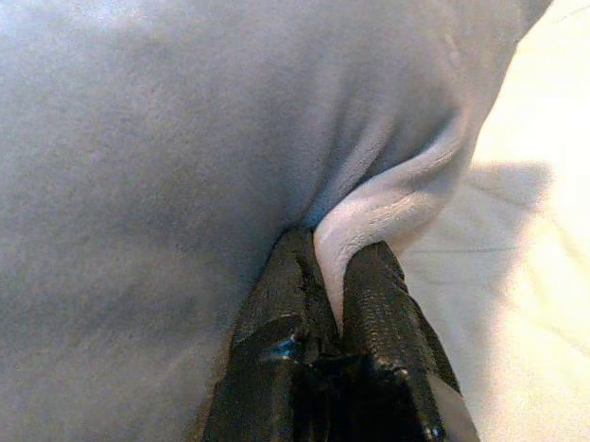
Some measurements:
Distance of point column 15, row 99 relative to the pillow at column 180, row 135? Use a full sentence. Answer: The direct distance between the pillow at column 180, row 135 and point column 15, row 99 works out to 2.6 cm.
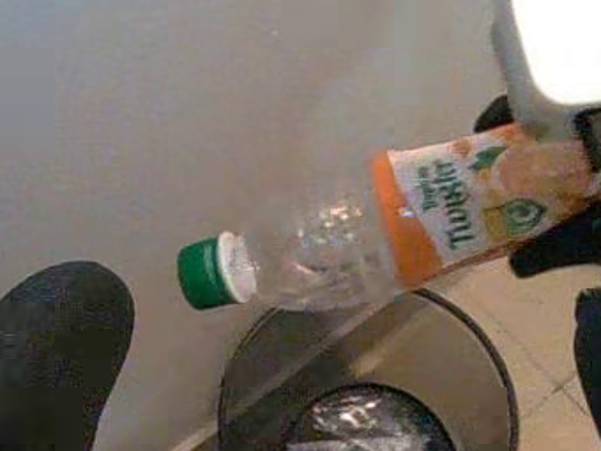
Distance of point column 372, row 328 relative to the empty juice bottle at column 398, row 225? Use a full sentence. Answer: The direct distance between the empty juice bottle at column 398, row 225 and point column 372, row 328 works out to 58.1 cm.
